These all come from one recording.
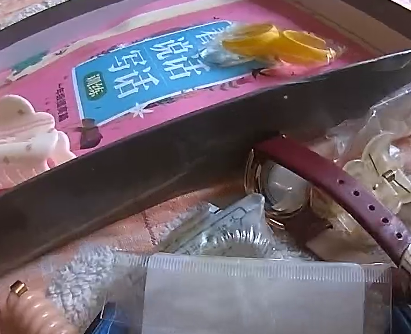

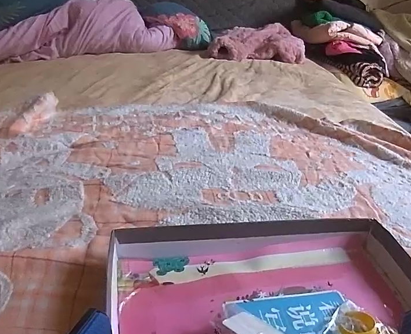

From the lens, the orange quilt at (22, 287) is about 30 centimetres away.
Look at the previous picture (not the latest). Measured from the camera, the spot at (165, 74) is 21 centimetres away.
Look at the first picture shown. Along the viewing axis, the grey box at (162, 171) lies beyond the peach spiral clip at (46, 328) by 3 centimetres.
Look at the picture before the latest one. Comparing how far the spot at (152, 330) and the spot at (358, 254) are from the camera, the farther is the spot at (358, 254).
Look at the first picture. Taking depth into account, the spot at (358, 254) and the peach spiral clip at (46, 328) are 12 centimetres apart.
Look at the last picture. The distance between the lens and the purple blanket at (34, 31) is 124 centimetres.
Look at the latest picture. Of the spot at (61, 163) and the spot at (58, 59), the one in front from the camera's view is the spot at (61, 163).
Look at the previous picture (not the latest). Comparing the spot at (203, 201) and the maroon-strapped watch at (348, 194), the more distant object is the spot at (203, 201).
